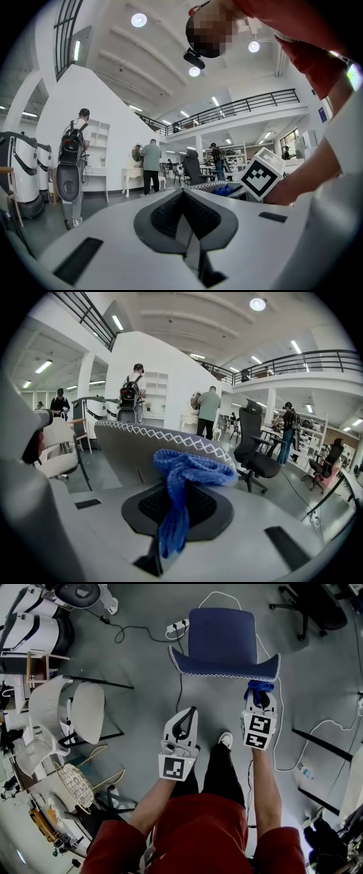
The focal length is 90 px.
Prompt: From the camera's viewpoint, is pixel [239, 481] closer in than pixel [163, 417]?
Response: yep

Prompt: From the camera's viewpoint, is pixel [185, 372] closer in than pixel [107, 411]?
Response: nope

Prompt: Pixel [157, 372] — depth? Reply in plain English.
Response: In camera coordinates, pixel [157, 372] has a depth of 2.03 metres.

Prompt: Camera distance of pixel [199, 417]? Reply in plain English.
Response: Seen from the camera, pixel [199, 417] lies at a depth of 2.14 metres.

